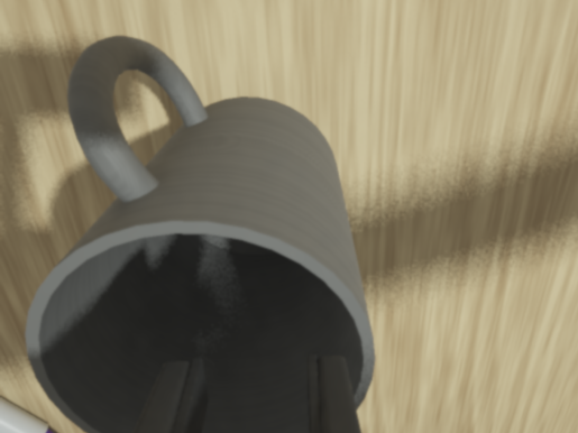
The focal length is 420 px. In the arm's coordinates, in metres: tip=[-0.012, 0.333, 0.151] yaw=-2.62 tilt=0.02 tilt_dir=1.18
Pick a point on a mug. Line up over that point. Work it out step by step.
Mug: pixel (202, 279)
Spot straight below the gripper: (279, 173)
Gap right in the picture ≈ -0.035 m
Gap up in the picture ≈ -0.040 m
Picture right, in the arm's axes = (cos(yaw), sin(yaw)) = (cos(-2.62), sin(-2.62)) = (-0.867, -0.498)
Picture up, in the arm's axes = (-sin(yaw), cos(yaw)) = (0.498, -0.867)
Move = gap right × picture right + gap up × picture up = -0.035 × (-0.867, -0.498) + (-0.040) × (0.498, -0.867) = (0.010, 0.052) m
Goal = tip + move = (-0.012, 0.333) + (0.010, 0.052) = (-0.002, 0.385) m
Distance to move = √(0.010² + 0.052²) = 0.053 m
Lined up before the move (within 0.02 m)? 0.053 ≥ 0.02, so no
